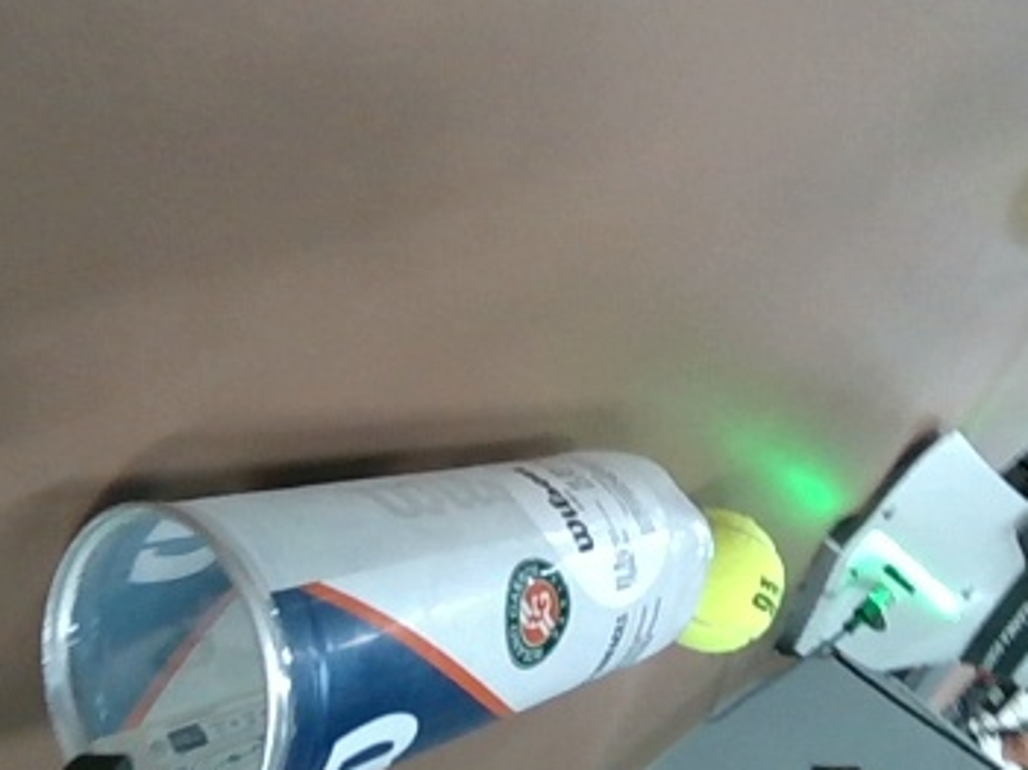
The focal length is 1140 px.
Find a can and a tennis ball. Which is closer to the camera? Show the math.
Can: pixel (271, 648), depth ≈ 23.1 cm
Tennis ball: pixel (741, 598), depth ≈ 51.1 cm
Comparison: 23.1 < 51.1
Closer: can
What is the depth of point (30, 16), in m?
0.179
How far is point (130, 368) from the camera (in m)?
0.239
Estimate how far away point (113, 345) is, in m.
0.231
